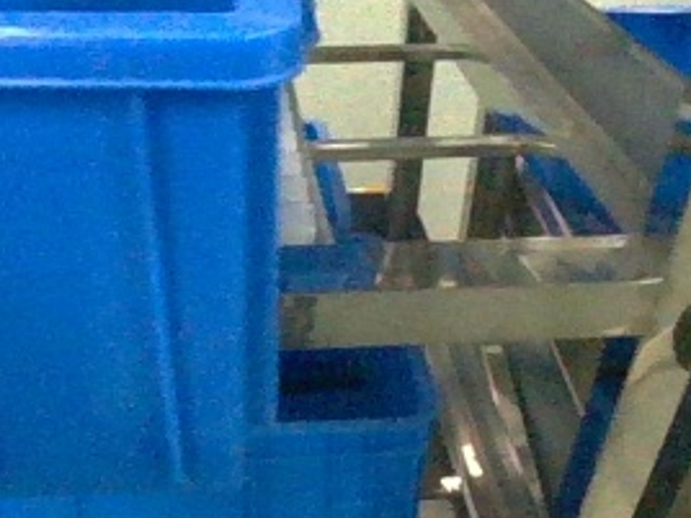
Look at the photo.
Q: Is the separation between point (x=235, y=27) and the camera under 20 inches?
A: yes
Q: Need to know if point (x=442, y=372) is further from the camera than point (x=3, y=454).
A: yes
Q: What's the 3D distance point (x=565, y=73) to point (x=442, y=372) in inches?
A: 16.1
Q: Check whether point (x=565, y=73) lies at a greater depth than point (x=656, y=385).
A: yes
